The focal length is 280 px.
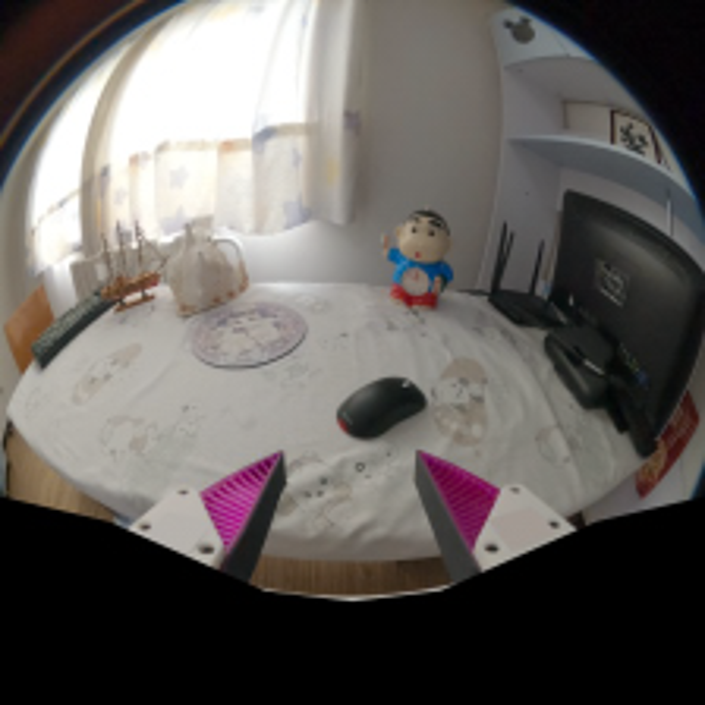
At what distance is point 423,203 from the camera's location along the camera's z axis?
0.77 metres

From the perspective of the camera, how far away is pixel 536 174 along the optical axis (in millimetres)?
636

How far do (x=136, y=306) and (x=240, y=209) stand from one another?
0.41 metres

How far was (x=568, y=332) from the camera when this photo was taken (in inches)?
17.87

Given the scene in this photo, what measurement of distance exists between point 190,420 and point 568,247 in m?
0.81

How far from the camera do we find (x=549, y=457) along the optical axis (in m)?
0.30

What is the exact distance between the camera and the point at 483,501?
0.301 ft

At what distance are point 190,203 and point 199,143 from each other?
0.743 ft

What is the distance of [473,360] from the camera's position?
473mm

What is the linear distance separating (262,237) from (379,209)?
39.8cm

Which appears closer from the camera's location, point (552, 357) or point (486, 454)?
point (486, 454)

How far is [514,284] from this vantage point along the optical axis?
0.89m

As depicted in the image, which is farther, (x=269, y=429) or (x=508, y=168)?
(x=508, y=168)

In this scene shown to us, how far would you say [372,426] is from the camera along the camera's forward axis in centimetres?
32.6

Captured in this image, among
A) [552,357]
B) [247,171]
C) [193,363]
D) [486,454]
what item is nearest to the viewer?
[486,454]

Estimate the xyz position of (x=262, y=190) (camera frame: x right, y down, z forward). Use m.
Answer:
(-0.247, -0.442, 0.634)

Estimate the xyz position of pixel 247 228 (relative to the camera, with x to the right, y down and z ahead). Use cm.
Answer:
(-32.0, -37.2, 73.1)

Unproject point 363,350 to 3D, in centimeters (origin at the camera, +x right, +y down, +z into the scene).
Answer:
(1.8, -0.1, 47.2)

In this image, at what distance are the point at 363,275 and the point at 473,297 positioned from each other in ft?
1.27

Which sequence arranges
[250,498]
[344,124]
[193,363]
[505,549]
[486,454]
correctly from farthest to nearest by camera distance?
[344,124], [193,363], [486,454], [250,498], [505,549]

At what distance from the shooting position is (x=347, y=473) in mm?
284

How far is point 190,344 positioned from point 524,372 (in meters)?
0.63

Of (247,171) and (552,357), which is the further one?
(247,171)
